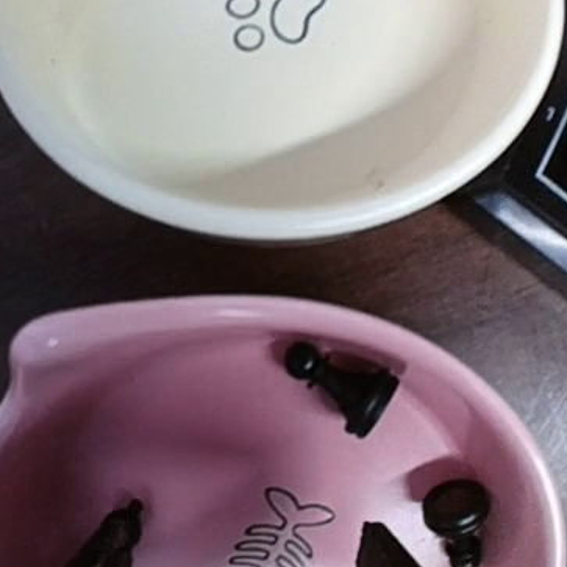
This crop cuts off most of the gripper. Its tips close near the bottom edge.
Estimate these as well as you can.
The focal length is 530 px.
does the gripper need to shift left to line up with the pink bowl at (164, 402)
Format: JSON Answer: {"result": true}
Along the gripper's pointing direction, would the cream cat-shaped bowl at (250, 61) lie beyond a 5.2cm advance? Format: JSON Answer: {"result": true}
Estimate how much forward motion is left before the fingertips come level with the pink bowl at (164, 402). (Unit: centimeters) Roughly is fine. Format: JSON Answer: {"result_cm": 3}
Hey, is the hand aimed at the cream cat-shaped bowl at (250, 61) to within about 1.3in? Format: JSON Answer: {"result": false}
